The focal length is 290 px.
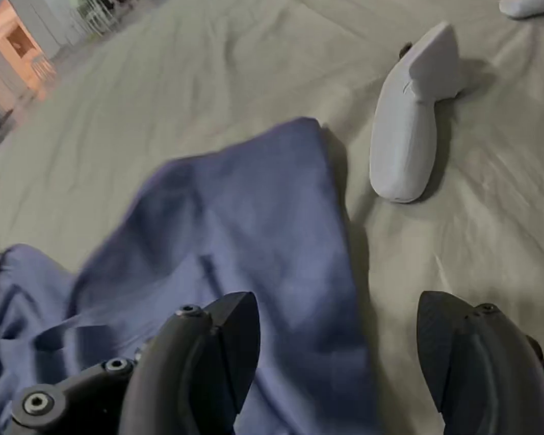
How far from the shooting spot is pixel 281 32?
0.937 feet

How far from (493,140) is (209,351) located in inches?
7.18

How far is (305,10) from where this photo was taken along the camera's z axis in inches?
11.67

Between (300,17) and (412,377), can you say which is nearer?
(412,377)

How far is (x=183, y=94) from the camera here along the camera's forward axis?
29.9cm

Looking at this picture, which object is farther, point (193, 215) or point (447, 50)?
point (193, 215)

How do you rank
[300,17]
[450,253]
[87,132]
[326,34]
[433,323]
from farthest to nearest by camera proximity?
[87,132] > [300,17] > [326,34] > [450,253] > [433,323]

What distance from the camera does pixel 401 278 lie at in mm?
129

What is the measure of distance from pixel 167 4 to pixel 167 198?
0.782 metres

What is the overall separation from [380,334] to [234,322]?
68 millimetres

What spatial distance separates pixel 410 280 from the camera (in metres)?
0.127

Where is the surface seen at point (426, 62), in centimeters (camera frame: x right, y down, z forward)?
(8.9, -9.1, 13.6)

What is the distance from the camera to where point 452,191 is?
13.5cm

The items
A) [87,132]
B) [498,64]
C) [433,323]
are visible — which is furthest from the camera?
[87,132]

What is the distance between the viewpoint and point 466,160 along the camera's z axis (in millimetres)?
138

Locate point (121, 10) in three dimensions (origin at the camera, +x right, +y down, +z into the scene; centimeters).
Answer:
(-313.1, -362.6, 413.2)

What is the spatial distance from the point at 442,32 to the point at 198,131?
0.211 m

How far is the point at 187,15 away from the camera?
485 mm

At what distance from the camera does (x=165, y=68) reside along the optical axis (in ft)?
1.196

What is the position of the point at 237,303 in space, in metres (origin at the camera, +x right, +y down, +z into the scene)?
(-0.014, 0.033, 0.108)

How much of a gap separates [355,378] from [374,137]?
0.429 feet

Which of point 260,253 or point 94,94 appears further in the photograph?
point 94,94

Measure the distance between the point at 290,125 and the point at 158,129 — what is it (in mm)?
163
